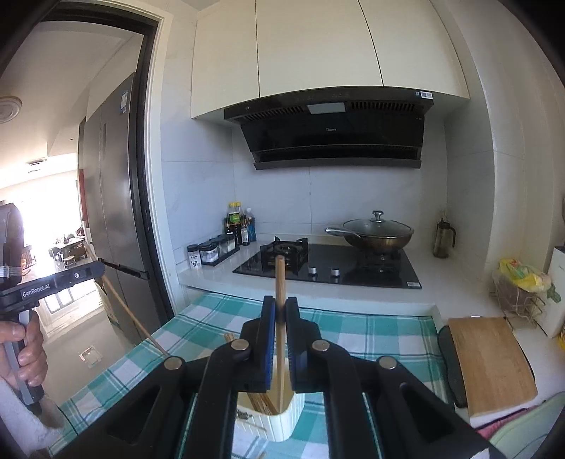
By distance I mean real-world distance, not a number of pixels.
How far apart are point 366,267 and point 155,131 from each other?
3.377ft

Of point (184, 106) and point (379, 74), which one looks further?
point (184, 106)

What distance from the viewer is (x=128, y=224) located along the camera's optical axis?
34.65 inches

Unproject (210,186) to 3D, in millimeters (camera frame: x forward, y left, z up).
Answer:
(1100, 369, 311)

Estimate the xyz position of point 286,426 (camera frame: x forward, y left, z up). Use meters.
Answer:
(0.261, -0.013, -0.297)

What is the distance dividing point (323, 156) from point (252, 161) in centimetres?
45.9

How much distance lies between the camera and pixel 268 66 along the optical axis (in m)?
0.684

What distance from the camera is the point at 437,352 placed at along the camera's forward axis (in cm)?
40.8

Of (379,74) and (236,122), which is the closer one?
(379,74)

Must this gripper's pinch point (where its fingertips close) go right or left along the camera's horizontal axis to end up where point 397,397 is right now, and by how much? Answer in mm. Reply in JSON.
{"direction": "right", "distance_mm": 37}

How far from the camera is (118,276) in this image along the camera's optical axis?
3.603 feet

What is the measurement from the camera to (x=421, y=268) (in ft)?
2.559

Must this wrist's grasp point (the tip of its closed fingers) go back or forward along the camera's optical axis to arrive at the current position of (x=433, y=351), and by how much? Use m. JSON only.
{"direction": "forward", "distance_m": 0.289}

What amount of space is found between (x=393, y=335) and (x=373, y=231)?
0.395m

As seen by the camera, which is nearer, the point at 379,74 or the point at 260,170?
the point at 379,74

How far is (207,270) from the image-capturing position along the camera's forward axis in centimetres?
92.8

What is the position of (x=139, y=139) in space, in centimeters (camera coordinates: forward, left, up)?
(68.2, 57.3, 43.0)

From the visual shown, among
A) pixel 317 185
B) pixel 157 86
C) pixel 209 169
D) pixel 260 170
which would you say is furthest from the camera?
pixel 260 170

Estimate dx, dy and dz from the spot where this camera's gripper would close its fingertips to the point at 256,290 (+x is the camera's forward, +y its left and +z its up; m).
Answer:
(0.632, 0.079, -0.128)

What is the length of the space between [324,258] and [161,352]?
760 millimetres

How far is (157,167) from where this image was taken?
745 mm

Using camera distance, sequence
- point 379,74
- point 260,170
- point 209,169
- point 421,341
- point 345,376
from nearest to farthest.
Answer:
point 345,376, point 421,341, point 379,74, point 209,169, point 260,170

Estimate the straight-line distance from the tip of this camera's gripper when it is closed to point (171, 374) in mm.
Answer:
80

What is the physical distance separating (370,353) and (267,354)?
0.526 metres

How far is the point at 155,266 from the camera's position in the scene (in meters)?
0.851

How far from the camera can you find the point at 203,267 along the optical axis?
0.968 metres

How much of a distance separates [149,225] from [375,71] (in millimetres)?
1090
